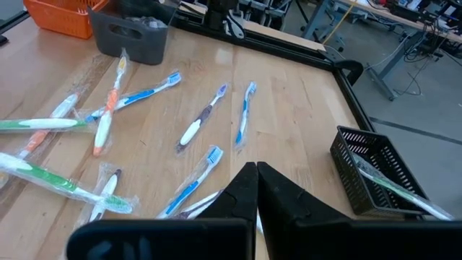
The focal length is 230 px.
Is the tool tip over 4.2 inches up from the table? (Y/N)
Y

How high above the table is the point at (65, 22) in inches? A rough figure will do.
~1 inch

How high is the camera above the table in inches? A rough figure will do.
~11 inches

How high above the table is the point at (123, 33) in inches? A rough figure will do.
~2 inches

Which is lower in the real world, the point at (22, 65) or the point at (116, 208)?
the point at (22, 65)

